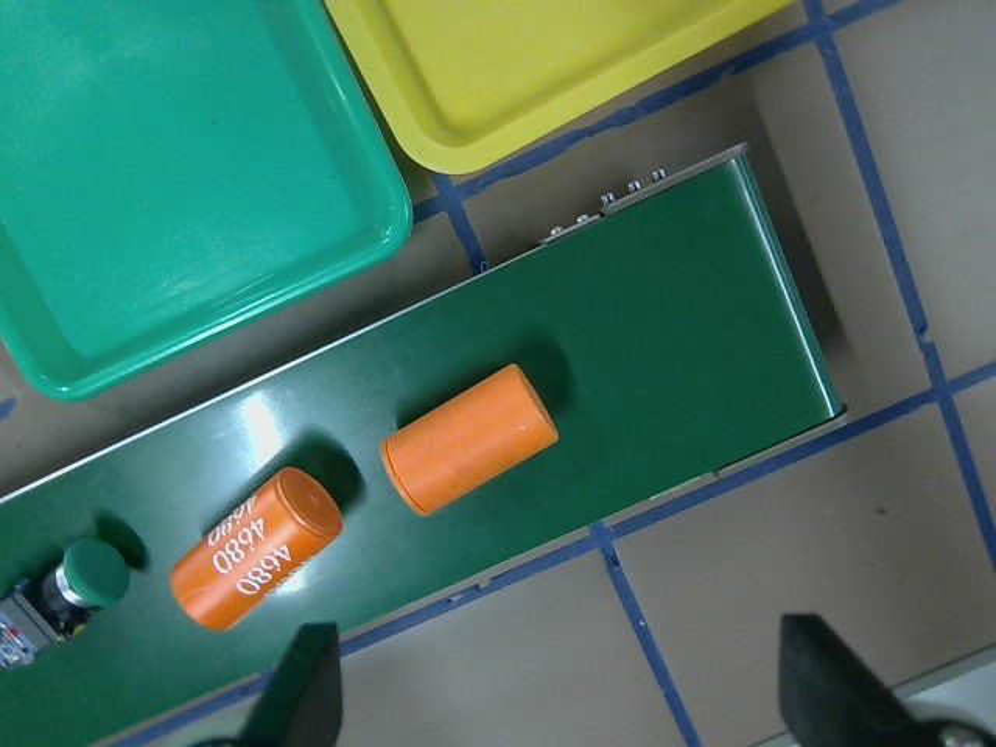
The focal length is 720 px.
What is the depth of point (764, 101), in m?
0.425
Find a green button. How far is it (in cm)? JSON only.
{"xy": [95, 568], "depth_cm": 38.8}
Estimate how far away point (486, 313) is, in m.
0.377
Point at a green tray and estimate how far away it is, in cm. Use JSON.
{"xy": [198, 175], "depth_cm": 42.6}
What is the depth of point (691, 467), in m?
0.392
